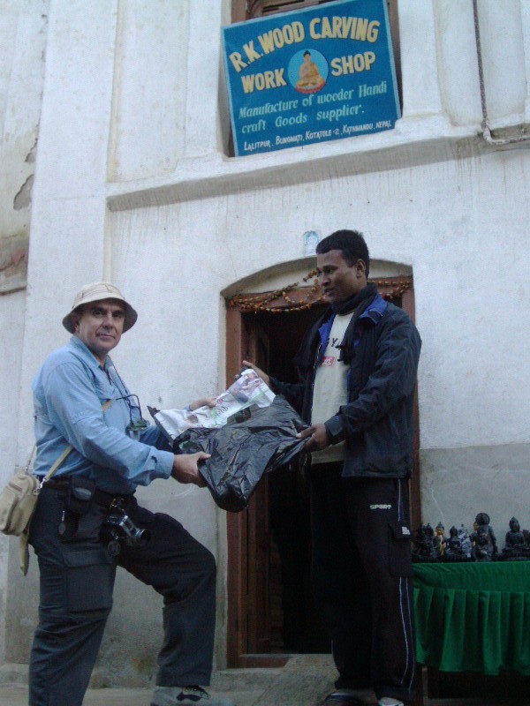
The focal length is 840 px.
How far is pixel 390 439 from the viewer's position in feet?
12.6

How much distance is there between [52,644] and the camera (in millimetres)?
3492

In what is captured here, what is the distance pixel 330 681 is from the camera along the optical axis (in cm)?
448

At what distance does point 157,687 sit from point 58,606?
2.41 feet

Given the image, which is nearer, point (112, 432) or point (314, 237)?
point (112, 432)

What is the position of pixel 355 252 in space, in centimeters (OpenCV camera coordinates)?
(47, -52, 432)

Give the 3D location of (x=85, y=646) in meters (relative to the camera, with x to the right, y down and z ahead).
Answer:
(-0.76, 1.25, 3.55)

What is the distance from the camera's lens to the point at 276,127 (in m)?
5.98

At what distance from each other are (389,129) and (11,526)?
3632 mm

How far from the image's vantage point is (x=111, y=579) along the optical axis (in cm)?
376

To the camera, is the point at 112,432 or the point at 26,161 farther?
the point at 26,161

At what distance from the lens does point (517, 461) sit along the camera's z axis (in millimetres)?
4715

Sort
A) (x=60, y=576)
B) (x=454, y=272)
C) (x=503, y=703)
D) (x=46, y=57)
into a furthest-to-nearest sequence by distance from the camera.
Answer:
1. (x=46, y=57)
2. (x=454, y=272)
3. (x=503, y=703)
4. (x=60, y=576)

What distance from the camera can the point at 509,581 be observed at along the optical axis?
12.8 ft

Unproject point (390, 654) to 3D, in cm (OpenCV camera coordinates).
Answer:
(55, 131, 363)

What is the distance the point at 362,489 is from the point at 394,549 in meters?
0.30

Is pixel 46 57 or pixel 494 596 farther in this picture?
pixel 46 57

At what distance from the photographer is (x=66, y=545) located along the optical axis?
3611 mm

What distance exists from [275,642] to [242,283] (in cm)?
299

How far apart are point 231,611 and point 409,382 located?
2.18 m

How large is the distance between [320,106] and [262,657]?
3710mm

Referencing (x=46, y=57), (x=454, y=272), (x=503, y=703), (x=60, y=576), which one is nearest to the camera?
(x=60, y=576)

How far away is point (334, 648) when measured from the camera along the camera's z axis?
156 inches
